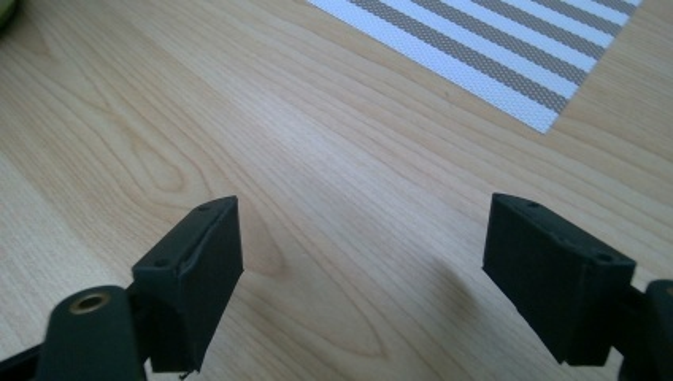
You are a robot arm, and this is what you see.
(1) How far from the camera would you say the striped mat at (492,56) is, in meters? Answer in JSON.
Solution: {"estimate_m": 0.166}
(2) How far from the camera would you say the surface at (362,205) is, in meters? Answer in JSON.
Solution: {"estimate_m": 0.126}
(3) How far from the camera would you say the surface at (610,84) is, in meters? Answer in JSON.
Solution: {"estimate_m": 0.160}
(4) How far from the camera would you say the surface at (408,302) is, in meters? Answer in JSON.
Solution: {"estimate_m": 0.110}
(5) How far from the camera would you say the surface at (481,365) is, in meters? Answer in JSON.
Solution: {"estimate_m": 0.103}
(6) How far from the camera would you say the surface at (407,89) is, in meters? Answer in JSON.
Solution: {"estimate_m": 0.154}
